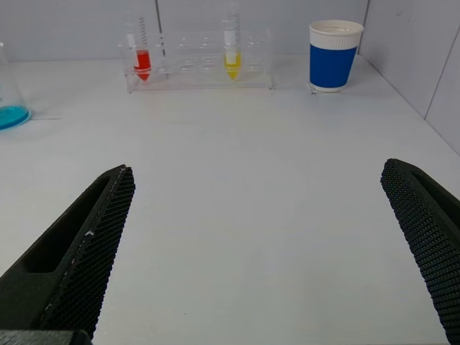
Camera-to-blue cup at (334, 37) range, in meters? A rough figure will do. 0.46 meters
how long is the blue cup at (334, 37) actually, not in the image
(Unit: meters) A rough figure will do. 0.11 meters
What's the grasp width for the blue cup at (334, 37), in meters? A rough figure will do. 0.06 meters
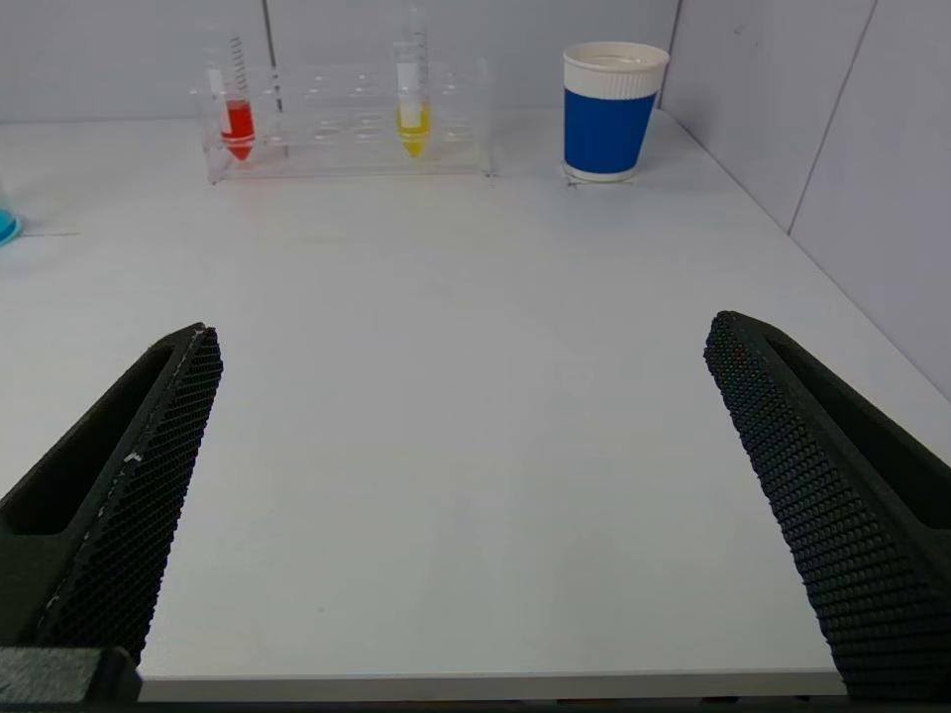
Camera-to-blue cup at (613, 70) range, in meters? A rough figure will do. 0.46 meters
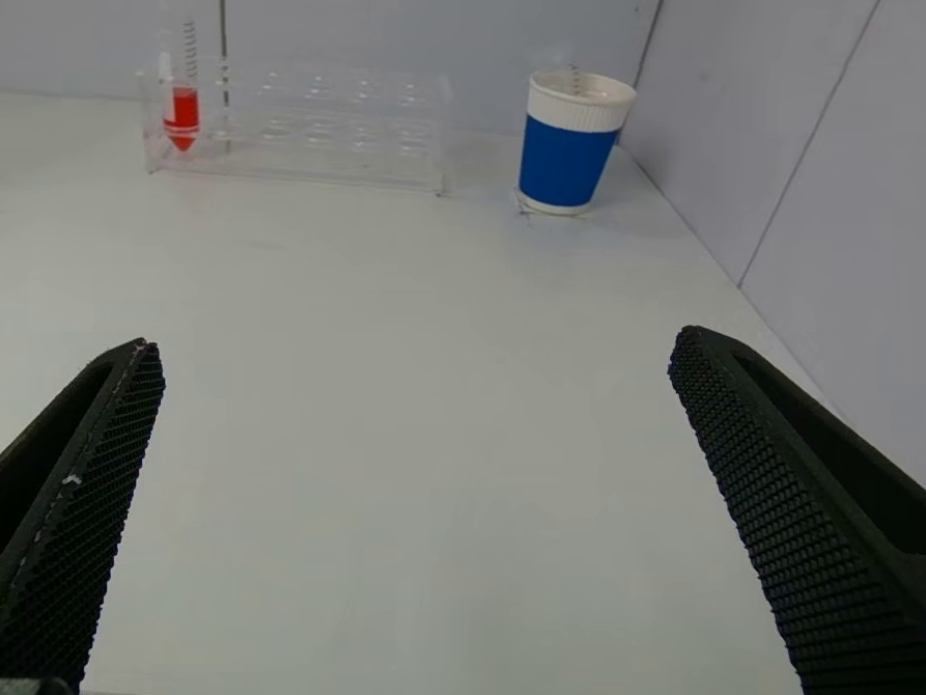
Camera-to-paper cup range, in meters? A rough figure will do. 0.47 meters
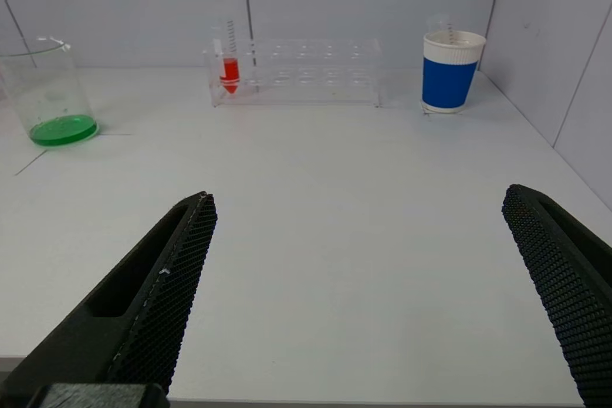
Camera-to-paper cup range, in meters? A rough figure will do. 0.46 meters
